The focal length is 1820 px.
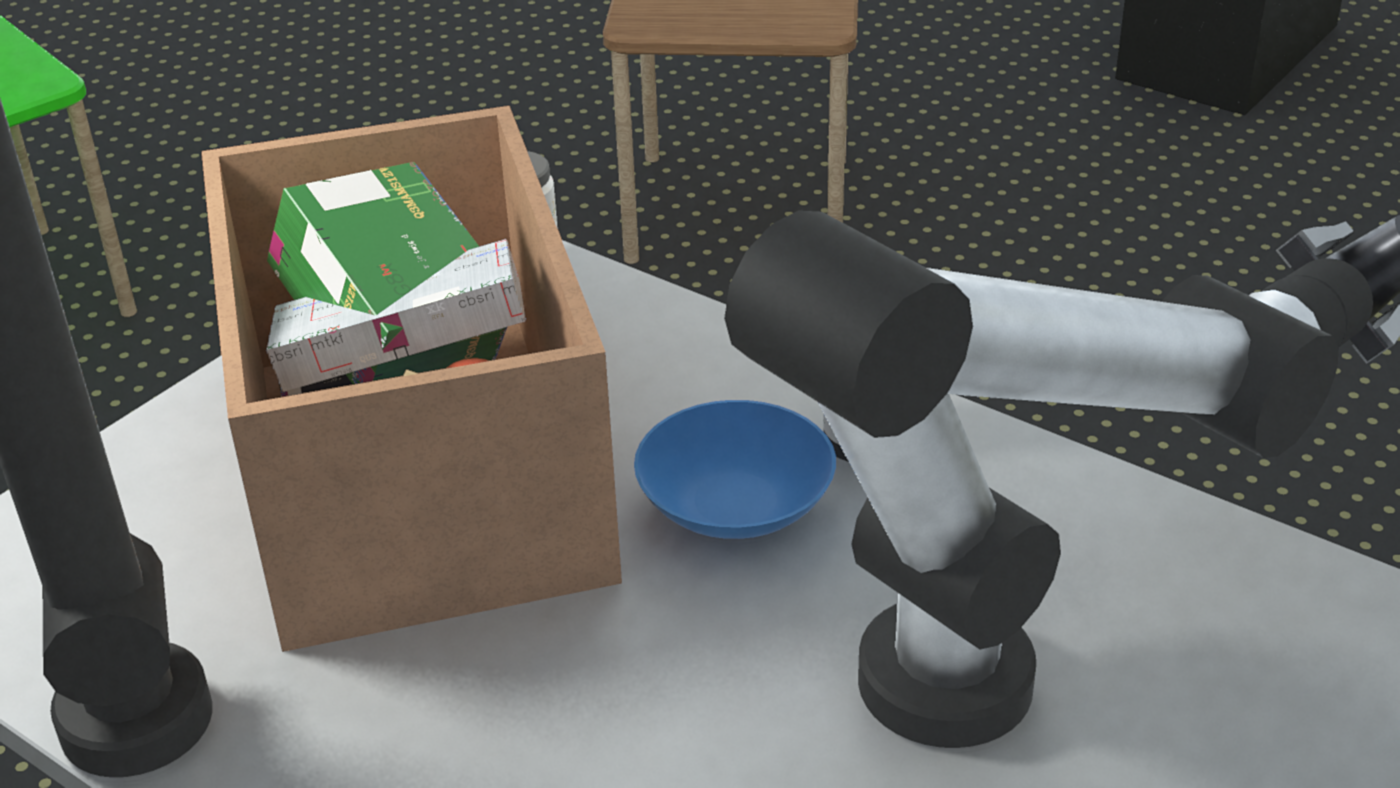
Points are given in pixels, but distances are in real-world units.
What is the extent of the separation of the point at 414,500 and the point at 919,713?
38.7 cm

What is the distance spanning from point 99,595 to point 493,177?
1.821 feet

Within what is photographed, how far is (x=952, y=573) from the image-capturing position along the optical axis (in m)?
1.172

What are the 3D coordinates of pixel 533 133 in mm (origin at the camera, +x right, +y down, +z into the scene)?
(-349, -547, 3811)

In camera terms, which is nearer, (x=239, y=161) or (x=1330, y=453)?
(x=239, y=161)

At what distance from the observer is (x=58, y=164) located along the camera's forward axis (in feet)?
12.337

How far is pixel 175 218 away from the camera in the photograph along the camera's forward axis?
11.728 ft

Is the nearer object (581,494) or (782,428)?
(581,494)

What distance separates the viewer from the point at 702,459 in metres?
1.504

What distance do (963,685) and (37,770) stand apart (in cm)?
162.5

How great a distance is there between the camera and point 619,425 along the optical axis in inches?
61.42

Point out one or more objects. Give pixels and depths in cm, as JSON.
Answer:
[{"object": "bowl", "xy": [735, 467], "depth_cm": 150.3}]

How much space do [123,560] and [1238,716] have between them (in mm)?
769

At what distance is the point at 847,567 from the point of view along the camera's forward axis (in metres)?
1.409

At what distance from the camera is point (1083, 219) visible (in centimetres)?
348.1

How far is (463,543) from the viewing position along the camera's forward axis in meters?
1.337

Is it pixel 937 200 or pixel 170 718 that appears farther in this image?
pixel 937 200

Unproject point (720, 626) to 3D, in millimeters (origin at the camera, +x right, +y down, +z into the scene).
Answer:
(15, 174, 1361)
